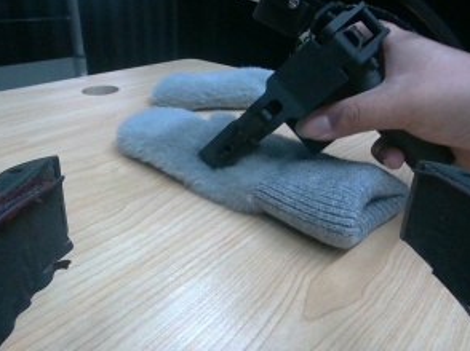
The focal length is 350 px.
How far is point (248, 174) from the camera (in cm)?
23.0
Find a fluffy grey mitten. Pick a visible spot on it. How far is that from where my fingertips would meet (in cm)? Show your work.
Where the fingertips would meet: at (231, 182), depth ≈ 11.4 cm
Fluffy grey mitten: at (334, 195), depth ≈ 18.7 cm
Forward = object depth − fingertip depth = 18.7 − 11.4 = 7.3 cm
Right of the fingertips ≈ 6.2 cm
Down from the fingertips ≈ 1.2 cm
Distance = √(forward² + right² + down²) = √(7.3² + 6.2² + 1.2²) = 9.7 cm
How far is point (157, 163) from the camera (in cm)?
27.2
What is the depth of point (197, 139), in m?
0.267
